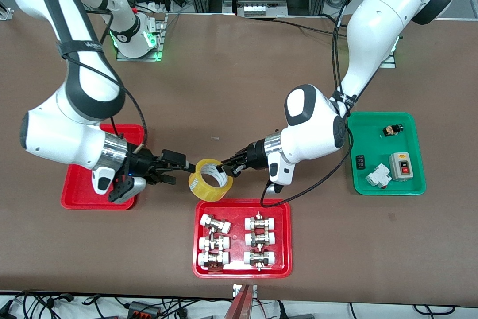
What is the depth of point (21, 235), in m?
1.03
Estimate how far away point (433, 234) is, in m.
1.03
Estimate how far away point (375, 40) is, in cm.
61.2
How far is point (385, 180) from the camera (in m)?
1.05
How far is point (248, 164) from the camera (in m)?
0.73
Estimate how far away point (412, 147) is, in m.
1.12
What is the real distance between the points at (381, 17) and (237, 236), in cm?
78.1
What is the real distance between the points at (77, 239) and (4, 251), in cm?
25.1
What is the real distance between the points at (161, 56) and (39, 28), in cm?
59.6
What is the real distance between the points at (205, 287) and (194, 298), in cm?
5.6
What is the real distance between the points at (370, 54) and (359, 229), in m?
0.63
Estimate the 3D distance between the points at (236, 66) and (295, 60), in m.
0.26
